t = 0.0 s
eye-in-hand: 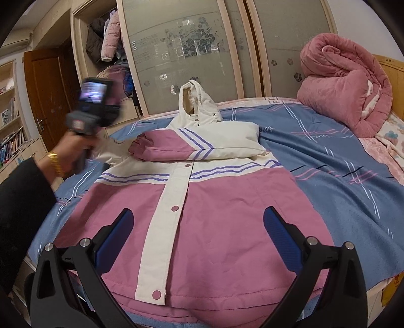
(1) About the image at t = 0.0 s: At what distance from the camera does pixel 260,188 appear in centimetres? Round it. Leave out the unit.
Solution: 27
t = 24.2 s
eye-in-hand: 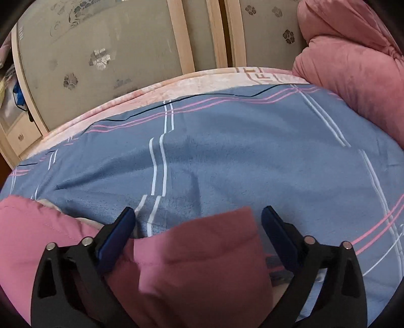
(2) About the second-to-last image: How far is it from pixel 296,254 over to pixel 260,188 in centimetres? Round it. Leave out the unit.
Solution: 22
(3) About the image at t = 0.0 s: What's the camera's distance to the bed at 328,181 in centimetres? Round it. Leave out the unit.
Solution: 26
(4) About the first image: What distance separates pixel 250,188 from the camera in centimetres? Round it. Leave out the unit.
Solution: 28
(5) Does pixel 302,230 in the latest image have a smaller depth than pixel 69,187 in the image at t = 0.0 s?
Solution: Yes
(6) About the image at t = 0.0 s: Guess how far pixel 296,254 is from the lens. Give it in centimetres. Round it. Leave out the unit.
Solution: 6
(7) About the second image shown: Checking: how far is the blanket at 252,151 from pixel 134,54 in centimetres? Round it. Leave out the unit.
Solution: 57
